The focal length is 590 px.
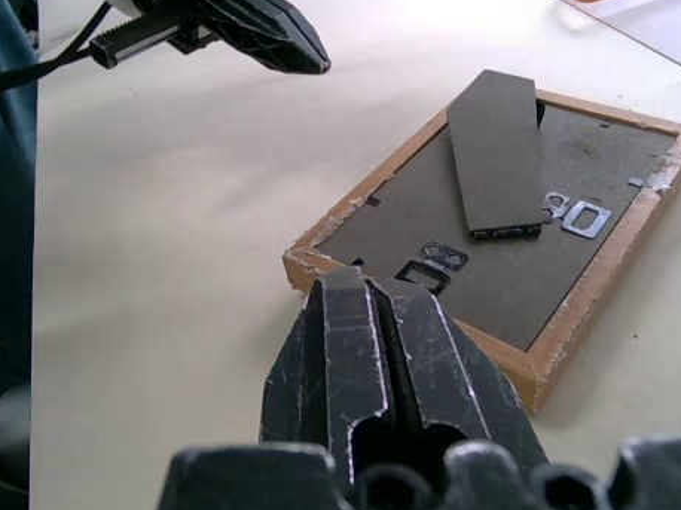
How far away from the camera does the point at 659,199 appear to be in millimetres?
242

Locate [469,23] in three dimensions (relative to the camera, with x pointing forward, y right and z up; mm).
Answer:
(427, 92, 166)

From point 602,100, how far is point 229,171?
0.216 meters

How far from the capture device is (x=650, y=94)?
0.335 meters

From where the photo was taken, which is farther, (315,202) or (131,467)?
(315,202)

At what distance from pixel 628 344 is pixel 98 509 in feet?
0.662

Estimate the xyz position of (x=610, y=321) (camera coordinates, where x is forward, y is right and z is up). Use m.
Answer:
(0.227, 0.104, -0.026)

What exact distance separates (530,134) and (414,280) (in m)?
0.100

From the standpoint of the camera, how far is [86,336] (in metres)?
0.261

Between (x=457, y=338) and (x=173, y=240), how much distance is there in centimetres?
24.8

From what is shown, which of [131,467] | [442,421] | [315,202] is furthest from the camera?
[315,202]

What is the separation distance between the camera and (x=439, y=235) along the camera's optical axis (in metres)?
0.241

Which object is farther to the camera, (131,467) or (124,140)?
(124,140)

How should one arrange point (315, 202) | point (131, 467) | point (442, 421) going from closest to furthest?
point (442, 421)
point (131, 467)
point (315, 202)

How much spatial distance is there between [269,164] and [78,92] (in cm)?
20.1

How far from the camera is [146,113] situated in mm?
404

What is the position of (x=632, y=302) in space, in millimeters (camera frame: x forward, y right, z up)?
(233, 115, -19)

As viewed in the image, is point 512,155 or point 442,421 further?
point 512,155

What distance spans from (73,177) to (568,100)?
284 millimetres

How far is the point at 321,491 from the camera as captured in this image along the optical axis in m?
0.057

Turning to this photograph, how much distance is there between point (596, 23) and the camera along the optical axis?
39.9cm

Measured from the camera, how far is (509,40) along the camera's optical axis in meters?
0.400

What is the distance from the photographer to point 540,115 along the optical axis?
29.1 cm
